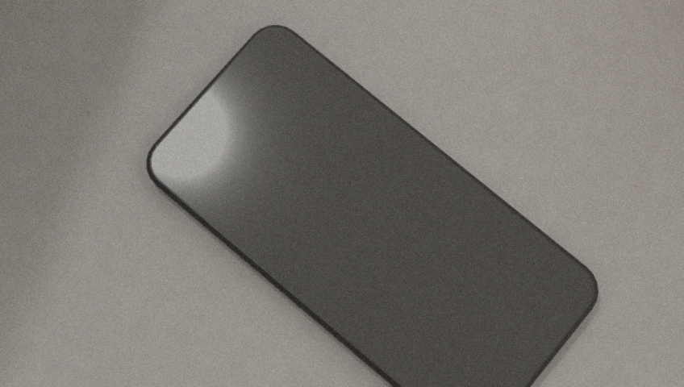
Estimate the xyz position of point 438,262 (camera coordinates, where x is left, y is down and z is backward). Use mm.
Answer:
(-31, 23, -362)

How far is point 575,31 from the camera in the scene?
38.7 cm

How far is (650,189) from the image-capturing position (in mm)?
375

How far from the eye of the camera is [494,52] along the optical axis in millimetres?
385

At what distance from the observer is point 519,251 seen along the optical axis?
14.26 inches

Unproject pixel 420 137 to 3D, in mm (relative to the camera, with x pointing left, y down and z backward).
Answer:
(-26, -19, -371)

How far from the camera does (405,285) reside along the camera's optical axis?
360mm

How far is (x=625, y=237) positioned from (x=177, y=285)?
15.1 centimetres

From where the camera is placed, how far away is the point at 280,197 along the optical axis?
0.366m

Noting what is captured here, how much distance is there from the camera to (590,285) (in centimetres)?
36.0

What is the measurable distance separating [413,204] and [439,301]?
1.30 inches

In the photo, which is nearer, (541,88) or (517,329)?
(517,329)

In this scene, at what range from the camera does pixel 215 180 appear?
0.367 m

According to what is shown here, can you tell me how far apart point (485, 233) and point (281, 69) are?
3.46 inches

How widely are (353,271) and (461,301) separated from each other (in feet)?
0.119

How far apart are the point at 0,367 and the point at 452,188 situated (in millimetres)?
160

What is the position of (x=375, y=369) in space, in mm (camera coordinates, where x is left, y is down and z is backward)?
(-11, 57, -356)

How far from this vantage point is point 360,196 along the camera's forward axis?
14.42 inches

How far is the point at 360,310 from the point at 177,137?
0.084 metres
